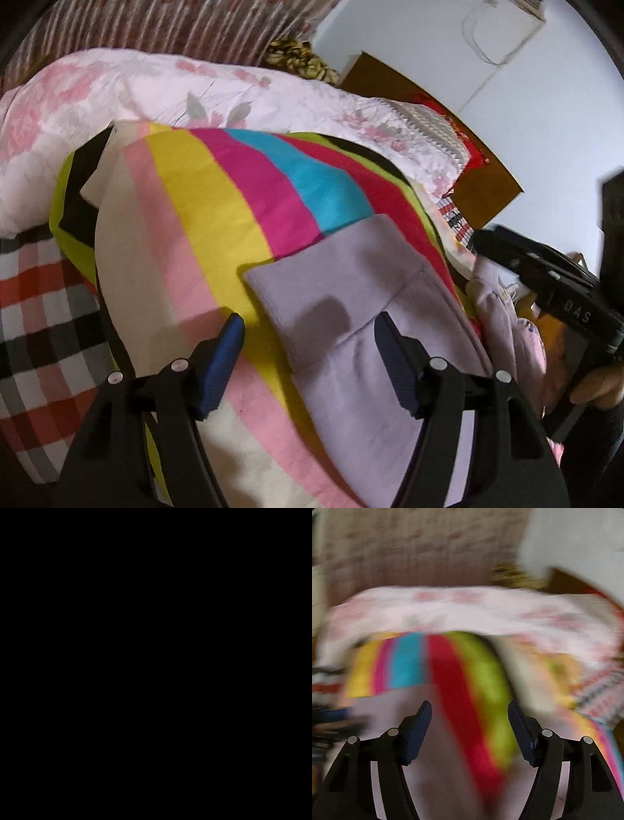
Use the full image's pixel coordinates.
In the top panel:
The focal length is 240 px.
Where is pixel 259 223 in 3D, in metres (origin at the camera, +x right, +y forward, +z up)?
(-0.031, 0.148, 0.022)

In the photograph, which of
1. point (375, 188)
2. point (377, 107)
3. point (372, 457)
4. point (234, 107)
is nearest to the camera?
point (372, 457)

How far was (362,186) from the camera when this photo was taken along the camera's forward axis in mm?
216

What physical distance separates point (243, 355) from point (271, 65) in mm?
1730

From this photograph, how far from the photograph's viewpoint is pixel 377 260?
16.6cm

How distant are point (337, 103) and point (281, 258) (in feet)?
3.61

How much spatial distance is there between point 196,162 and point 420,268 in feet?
0.61

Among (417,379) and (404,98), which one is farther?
(404,98)

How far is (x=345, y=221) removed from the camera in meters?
0.18

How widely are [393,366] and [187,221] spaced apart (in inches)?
5.07

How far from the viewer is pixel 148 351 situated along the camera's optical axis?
0.320ft

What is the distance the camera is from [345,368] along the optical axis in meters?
0.12

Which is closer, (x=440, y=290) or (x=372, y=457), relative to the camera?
(x=372, y=457)

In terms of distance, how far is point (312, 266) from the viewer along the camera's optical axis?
5.67 inches

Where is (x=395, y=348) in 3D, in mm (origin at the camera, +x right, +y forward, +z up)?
(34, 87, -35)

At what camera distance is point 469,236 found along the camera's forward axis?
1167 millimetres

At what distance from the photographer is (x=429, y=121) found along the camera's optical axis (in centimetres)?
100.0
